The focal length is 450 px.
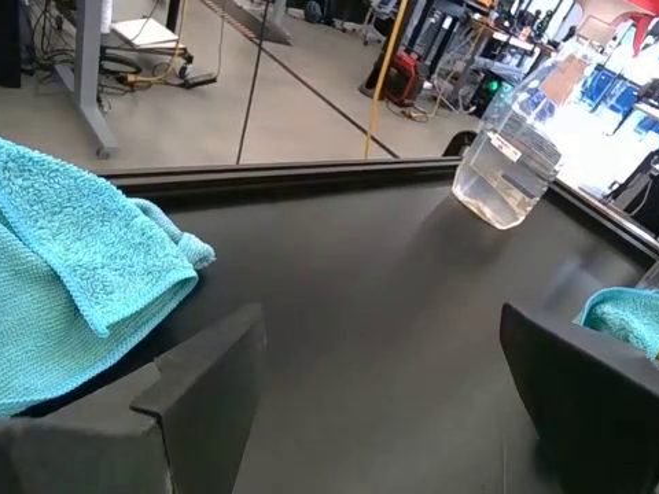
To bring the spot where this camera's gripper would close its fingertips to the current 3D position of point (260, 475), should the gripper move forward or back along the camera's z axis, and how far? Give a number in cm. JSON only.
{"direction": "forward", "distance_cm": 9.7}

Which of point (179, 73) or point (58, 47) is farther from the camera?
point (179, 73)

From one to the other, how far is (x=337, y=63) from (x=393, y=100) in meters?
0.950

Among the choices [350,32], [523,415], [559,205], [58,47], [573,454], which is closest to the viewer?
[573,454]

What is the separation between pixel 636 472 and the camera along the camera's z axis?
62mm

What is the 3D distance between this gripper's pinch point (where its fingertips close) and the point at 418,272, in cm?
29.5

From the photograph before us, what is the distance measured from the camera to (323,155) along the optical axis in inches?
101.44

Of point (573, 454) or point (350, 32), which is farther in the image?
point (350, 32)

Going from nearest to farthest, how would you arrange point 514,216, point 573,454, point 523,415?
point 573,454, point 523,415, point 514,216

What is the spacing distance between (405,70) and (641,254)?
129.62 inches

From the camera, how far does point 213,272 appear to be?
11.89 inches

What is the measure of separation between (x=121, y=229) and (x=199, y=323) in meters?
0.069

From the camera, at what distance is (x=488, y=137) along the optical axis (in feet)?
1.691

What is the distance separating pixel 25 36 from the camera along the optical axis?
1.996 m

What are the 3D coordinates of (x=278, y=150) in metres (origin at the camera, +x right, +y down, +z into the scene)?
(-0.276, -0.520, 2.408)

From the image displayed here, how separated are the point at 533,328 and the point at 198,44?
138.41 inches

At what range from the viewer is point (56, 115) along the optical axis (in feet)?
6.159

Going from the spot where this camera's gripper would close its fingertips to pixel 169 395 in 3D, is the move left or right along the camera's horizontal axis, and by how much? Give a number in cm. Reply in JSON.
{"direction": "left", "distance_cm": 3.6}

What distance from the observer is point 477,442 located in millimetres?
267

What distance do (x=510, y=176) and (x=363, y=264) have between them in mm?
244

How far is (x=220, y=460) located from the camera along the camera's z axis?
80mm

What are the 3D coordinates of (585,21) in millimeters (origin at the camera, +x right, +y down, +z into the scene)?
(254, -224, 432)

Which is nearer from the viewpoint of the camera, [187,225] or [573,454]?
[573,454]

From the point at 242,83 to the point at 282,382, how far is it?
302.6cm

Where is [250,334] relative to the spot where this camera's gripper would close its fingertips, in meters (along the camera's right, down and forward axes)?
(-0.030, -0.002, -0.015)

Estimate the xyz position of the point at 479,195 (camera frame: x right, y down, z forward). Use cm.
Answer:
(18.3, -6.3, 53.6)

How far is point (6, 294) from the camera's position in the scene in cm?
19.0
